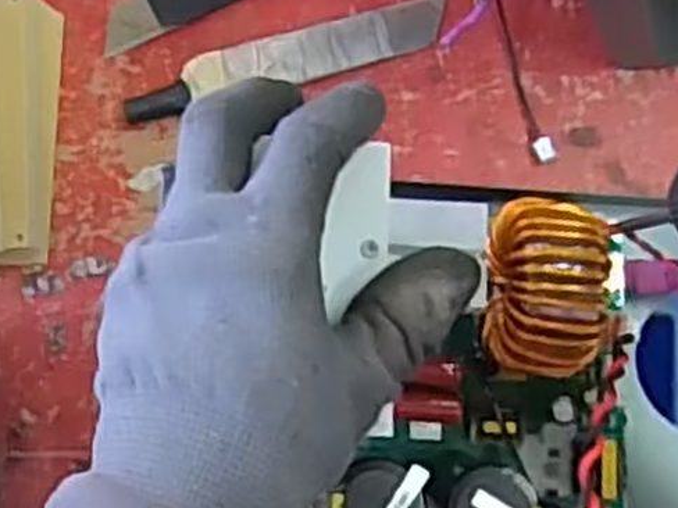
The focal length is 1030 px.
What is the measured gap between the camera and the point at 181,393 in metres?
0.268

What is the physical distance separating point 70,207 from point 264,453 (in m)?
0.246

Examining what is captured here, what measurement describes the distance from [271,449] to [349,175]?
3.68 inches

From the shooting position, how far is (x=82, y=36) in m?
0.482

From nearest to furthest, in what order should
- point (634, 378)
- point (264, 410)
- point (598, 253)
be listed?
point (264, 410) → point (598, 253) → point (634, 378)

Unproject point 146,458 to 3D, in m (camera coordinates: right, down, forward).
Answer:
(-0.050, 0.054, 0.268)

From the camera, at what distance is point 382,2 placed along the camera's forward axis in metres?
0.500

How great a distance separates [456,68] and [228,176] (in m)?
0.235

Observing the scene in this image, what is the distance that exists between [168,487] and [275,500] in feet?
0.094

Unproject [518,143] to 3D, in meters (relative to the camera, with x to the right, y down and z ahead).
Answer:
(0.083, -0.052, 0.495)

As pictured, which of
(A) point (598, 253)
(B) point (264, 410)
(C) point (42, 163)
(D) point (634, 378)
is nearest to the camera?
(B) point (264, 410)

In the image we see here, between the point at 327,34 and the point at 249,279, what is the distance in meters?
0.248

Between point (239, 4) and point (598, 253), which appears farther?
point (239, 4)

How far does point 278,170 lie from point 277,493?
86 millimetres

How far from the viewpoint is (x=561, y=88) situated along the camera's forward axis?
0.503 meters

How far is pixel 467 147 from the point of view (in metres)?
0.495

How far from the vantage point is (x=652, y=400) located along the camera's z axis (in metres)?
0.402

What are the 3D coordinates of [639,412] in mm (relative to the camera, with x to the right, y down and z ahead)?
(110, 58, 401)

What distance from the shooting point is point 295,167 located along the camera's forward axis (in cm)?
28.4

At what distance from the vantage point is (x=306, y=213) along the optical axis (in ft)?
0.925

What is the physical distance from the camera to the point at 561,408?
369 mm

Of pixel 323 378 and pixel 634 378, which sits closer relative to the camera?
pixel 323 378

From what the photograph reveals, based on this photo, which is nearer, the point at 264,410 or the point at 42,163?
the point at 264,410
